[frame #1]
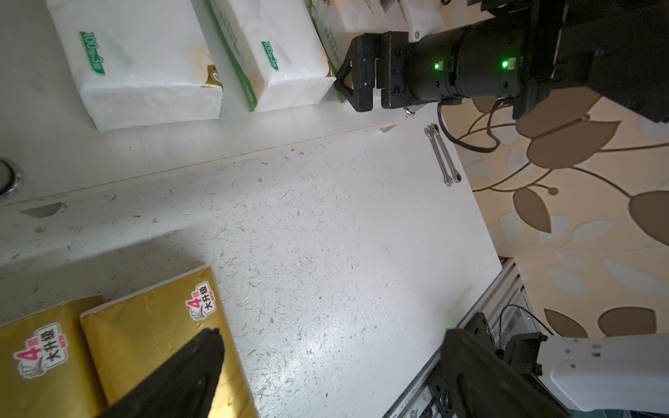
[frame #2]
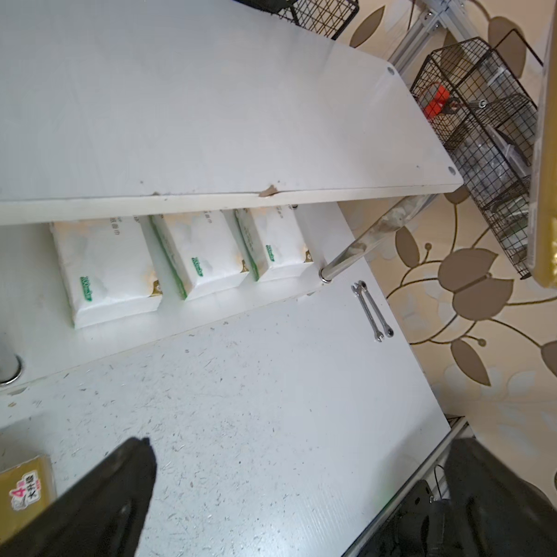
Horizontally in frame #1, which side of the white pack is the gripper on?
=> right
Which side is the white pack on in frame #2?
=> left
